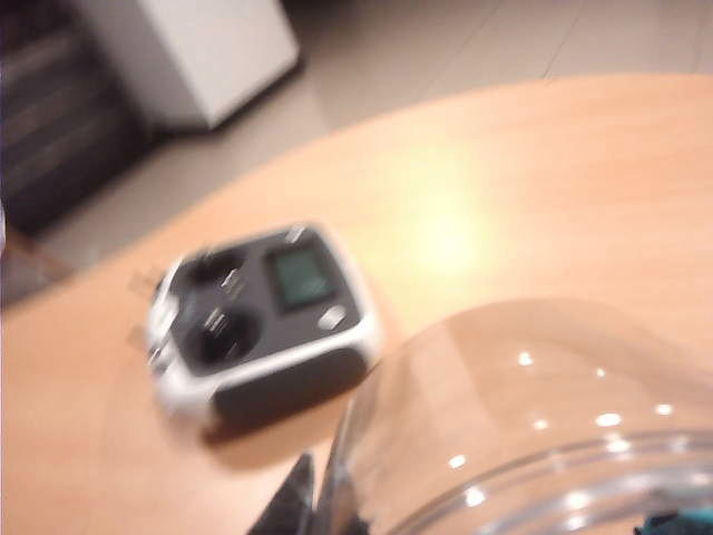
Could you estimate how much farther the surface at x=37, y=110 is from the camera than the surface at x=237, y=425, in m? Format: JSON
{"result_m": 2.521}
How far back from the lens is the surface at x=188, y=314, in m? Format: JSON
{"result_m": 0.387}
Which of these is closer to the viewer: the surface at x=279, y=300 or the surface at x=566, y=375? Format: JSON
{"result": "surface at x=566, y=375"}
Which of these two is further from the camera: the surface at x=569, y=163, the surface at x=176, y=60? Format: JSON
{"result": "surface at x=176, y=60"}
